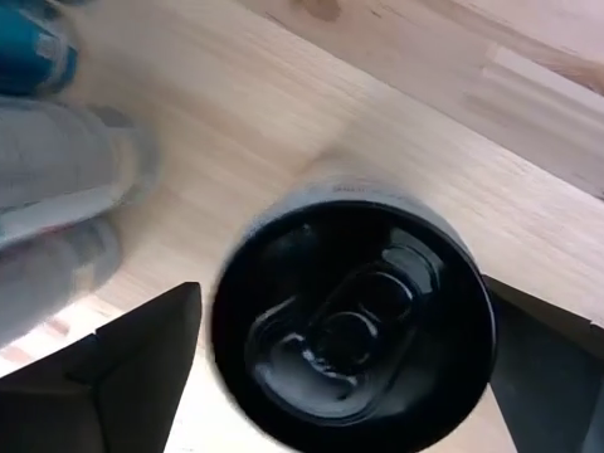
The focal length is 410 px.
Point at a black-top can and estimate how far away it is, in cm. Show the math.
Position in the image: (354, 322)
Edges: (212, 314), (492, 314)
Span in pixels = 492 - 212 = 280 px
Real span ~ 5.8 cm
Distance = focal length * real span / span in pixels = 410 * 5.8 / 280 = 8.5 cm
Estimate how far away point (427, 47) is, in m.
0.24
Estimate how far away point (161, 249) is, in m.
0.25
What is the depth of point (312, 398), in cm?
8.6
